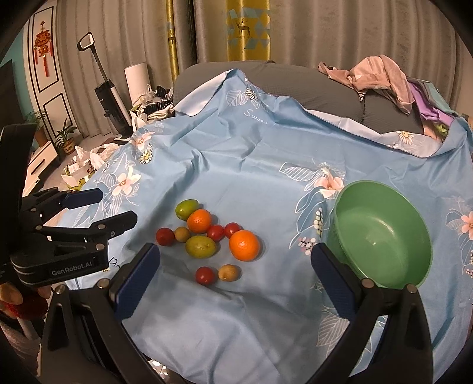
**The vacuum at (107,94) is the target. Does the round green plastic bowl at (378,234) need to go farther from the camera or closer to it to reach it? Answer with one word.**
farther

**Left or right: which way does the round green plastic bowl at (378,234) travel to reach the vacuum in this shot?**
left

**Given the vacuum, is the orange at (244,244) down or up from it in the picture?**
down

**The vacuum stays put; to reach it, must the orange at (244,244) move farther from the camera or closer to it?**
farther

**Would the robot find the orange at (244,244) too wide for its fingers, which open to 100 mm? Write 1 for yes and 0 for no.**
0

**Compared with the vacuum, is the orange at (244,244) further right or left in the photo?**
right

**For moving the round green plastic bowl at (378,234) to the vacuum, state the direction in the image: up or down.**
up

